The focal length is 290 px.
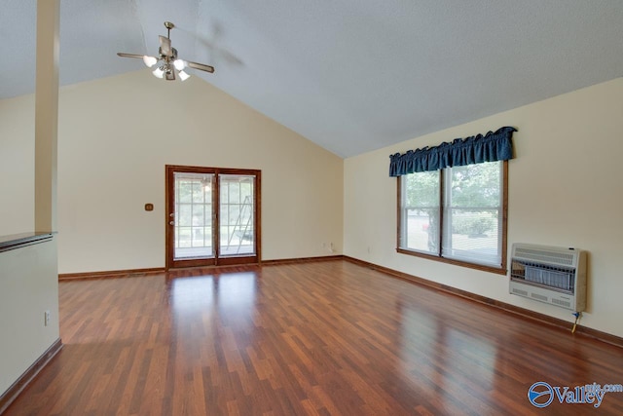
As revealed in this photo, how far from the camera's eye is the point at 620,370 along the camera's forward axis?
218 centimetres

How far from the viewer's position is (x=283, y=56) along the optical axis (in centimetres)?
384

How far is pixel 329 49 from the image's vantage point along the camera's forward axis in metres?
3.38

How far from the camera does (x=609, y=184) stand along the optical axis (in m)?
2.63

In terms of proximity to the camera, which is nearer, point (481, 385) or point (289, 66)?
point (481, 385)

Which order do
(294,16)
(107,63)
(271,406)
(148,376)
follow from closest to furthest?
(271,406), (148,376), (294,16), (107,63)

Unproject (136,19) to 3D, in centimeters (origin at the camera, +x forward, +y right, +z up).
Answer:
(388, -237, 254)

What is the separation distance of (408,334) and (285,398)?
1433 mm

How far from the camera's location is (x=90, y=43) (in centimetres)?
395

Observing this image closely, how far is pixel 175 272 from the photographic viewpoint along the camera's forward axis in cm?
530

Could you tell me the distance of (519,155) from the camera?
10.9 ft

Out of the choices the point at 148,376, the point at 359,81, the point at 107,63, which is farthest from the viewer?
the point at 107,63

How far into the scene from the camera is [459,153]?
12.8 ft

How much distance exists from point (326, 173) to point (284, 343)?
463cm

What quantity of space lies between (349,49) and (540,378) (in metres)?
3.49

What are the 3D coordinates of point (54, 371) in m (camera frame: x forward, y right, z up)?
(2.12, -1.91, -1.21)

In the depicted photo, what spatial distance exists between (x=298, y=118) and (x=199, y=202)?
2.55 meters

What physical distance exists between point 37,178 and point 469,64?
4127mm

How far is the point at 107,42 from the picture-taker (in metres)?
4.07

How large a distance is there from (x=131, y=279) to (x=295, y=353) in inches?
148

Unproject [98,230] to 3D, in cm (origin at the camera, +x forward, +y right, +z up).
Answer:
(495, -367, -39)

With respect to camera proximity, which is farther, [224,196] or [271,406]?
[224,196]

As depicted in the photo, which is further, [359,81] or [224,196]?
[224,196]
